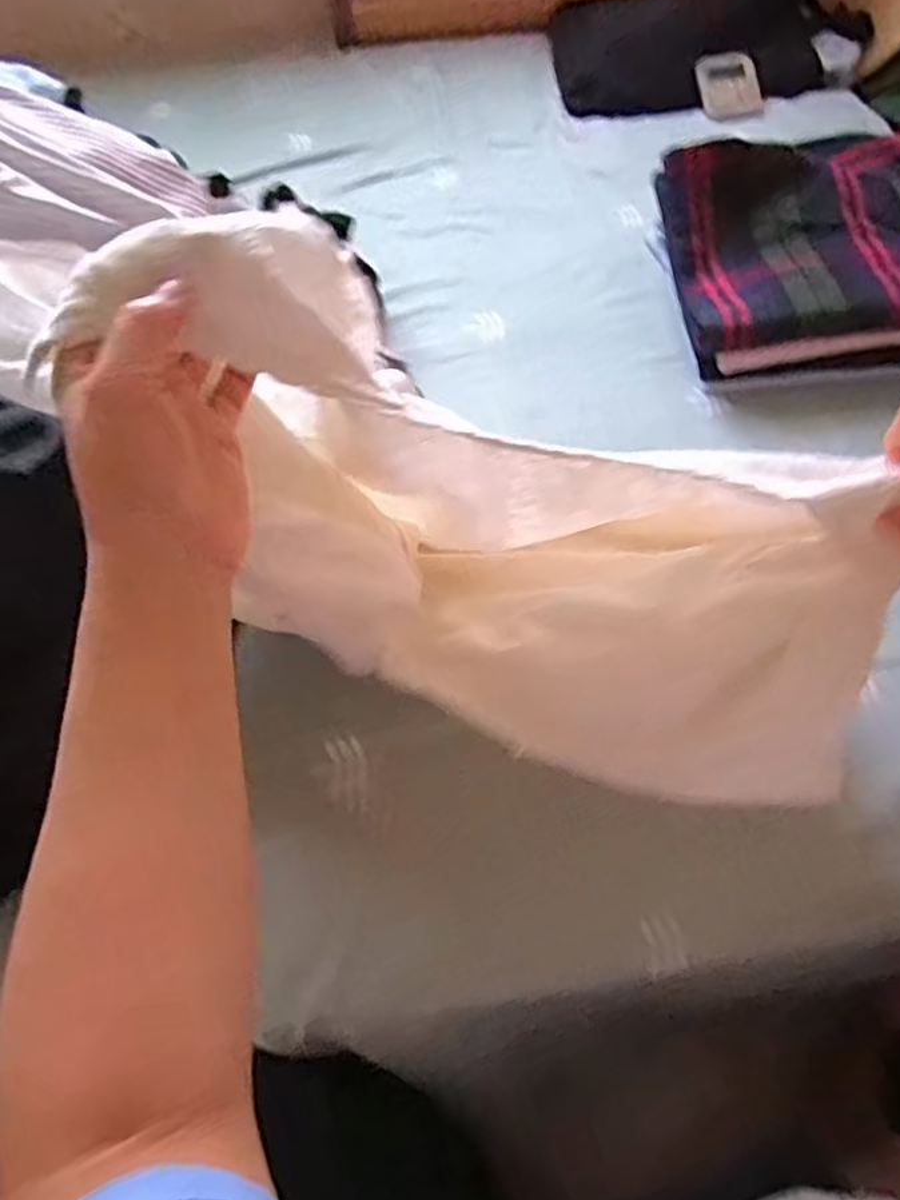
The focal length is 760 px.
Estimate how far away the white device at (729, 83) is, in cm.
101.8
